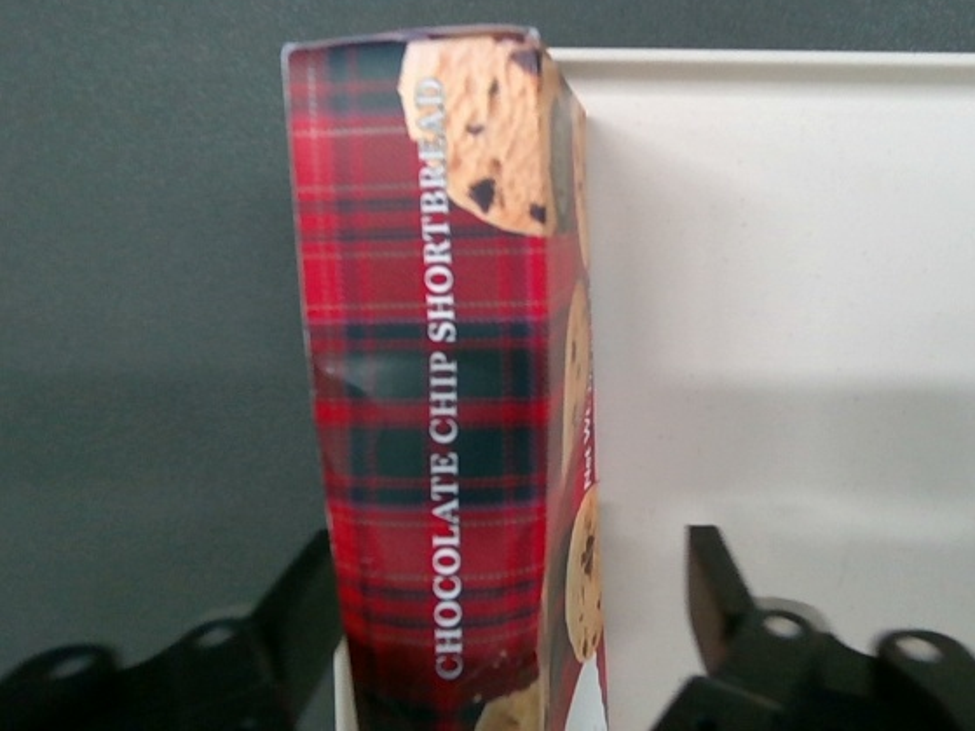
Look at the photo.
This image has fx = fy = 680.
<question>How far am I from the red cookie box at (459, 381), measured at the fingertips, in m?</question>
<answer>The distance separating the red cookie box at (459, 381) from the fingertips is 0.073 m.</answer>
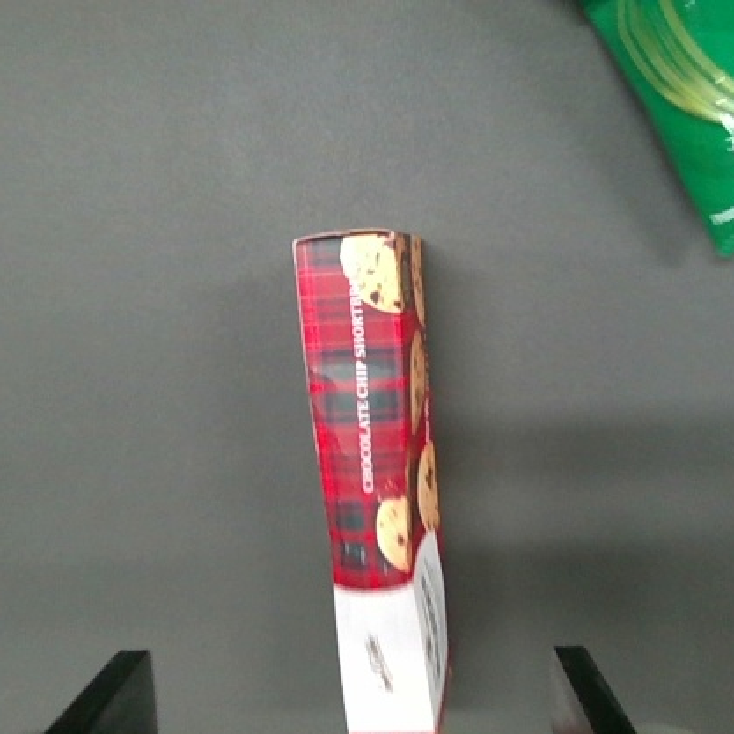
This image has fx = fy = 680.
<question>How far am I from the red cookie box at (379, 513), measured at the fingertips, in m?</question>
<answer>The distance separating the red cookie box at (379, 513) from the fingertips is 0.117 m.</answer>
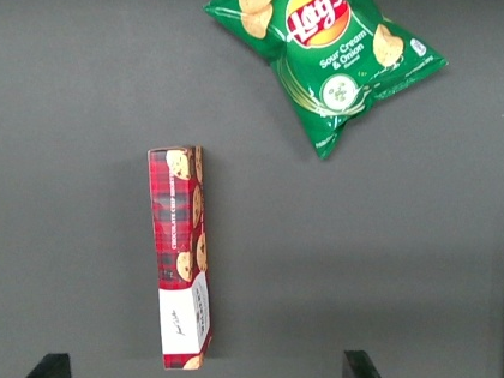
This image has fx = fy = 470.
<question>How far am I from the carton at (180, 258), measured at the fingertips, in m?</question>
<answer>The distance separating the carton at (180, 258) from the fingertips is 0.318 m.</answer>
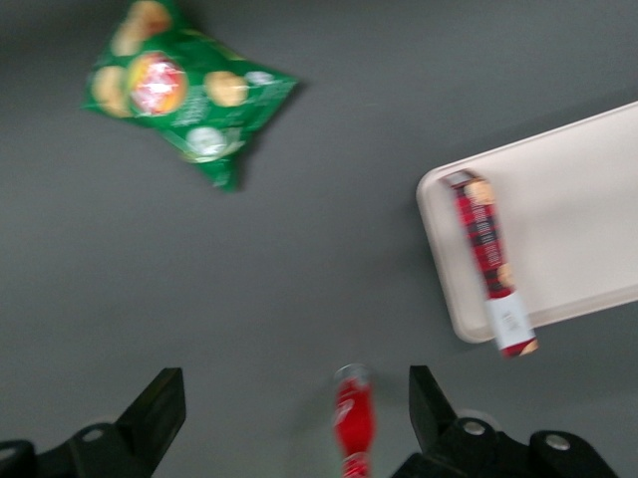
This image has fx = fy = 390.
<question>How far am I from the red cookie box at (485, 250), measured at the fingertips, in m?</question>
<answer>The distance separating the red cookie box at (485, 250) from the fingertips is 0.326 m.</answer>
